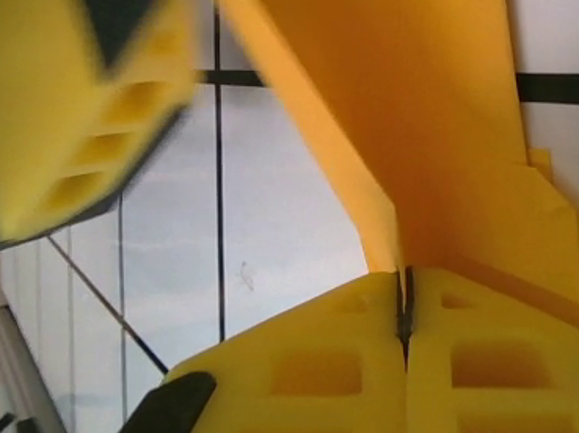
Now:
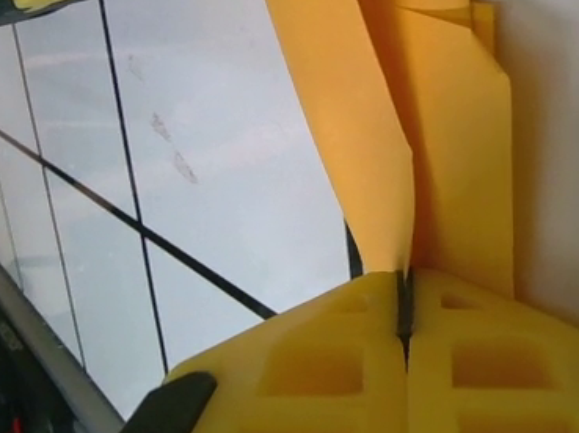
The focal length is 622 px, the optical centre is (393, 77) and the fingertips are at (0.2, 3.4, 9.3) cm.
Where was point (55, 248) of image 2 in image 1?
[118, 394]
